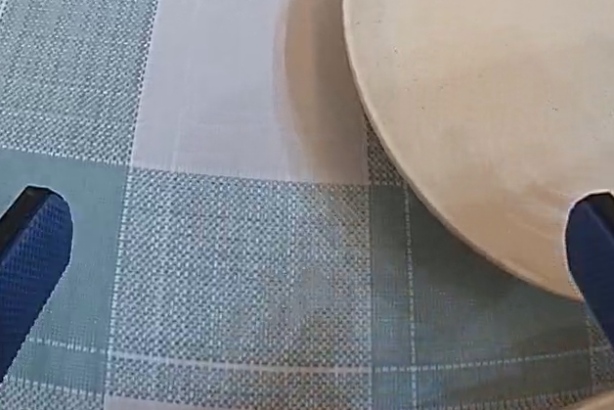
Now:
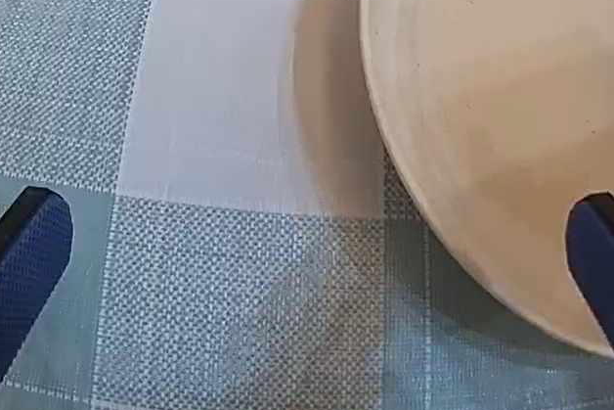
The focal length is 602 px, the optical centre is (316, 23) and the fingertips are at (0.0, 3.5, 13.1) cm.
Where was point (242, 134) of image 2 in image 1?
[241, 113]
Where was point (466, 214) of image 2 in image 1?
[449, 186]
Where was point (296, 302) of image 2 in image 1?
[292, 258]
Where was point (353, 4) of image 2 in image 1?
[337, 2]
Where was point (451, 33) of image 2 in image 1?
[427, 26]
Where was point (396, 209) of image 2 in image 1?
[378, 176]
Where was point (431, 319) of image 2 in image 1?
[414, 273]
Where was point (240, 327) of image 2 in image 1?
[242, 281]
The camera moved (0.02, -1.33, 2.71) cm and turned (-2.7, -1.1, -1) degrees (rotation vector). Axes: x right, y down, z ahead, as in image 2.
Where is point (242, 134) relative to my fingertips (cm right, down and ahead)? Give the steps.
Same point in image 1: (241, 113)
Lens distortion: small
Without the rotation = (241, 113) rotated by (2.7, 1.1, 1) degrees = (252, 83)
Disparity in y = 83 - 134 = -51 px
Pixels from centre = 83 - 23 = 60 px
Depth = (focal length * move down - pixels from centre * move ahead) / disparity = (602 * (-1.33) - 60 * 2.71) / (-51) = (-800.66 - 162.6) / (-51) = -963.26 / (-51) = 18.9 cm
Right of the camera = (x - centre x) * depth / focal length = (242 - 316) * 18.9 / 602 = -2.3 cm
Down from the camera = (y - centre y) * depth / focal length = (134 - 23) * 18.9 / 602 = 3.5 cm
Offset = (right, down, depth) - fingertips = (-2.3, 3.5, 18.9) - (0.0, 3.5, 13.1) = (-2.3, 0.0, 5.8) cm
Between the fingers? no
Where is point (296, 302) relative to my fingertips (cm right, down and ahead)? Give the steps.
Same point in image 1: (292, 258)
Lens distortion: too large to triangulate
Estimated depth: about 16.0 cm
Right of the camera: about -0.6 cm
Down from the camera: about 8.1 cm
Offset = (right, down, depth) - fingertips = (-0.6, 8.1, 16.0) - (0.0, 3.5, 13.1) = (-0.6, 4.6, 2.9) cm
Between the fingers? no
